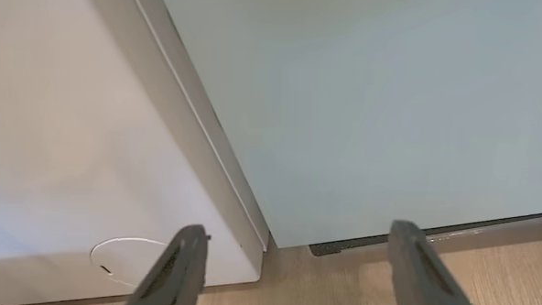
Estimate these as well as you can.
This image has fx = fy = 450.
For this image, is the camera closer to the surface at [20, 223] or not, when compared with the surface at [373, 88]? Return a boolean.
false
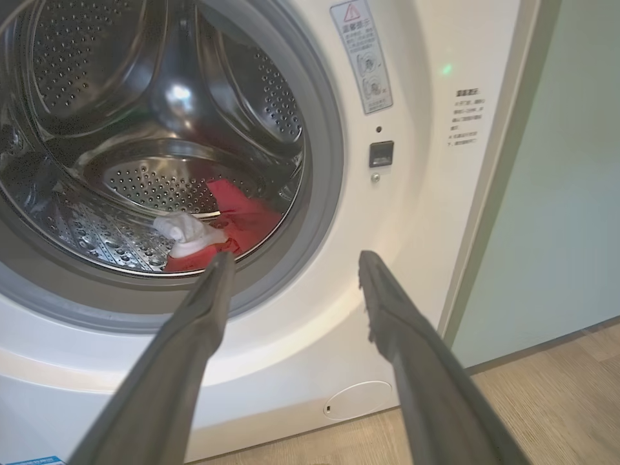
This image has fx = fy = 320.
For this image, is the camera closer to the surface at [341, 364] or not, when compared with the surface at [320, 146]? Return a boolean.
false
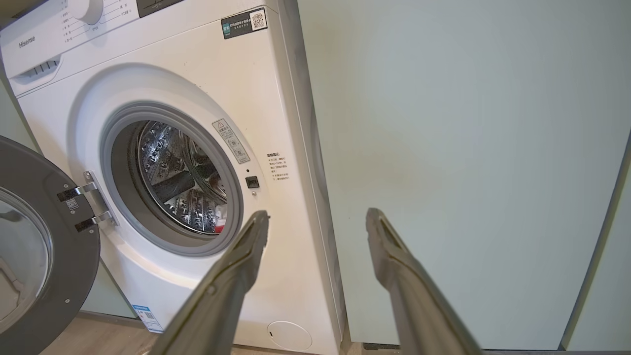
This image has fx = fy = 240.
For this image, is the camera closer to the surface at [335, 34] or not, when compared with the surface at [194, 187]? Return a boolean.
true
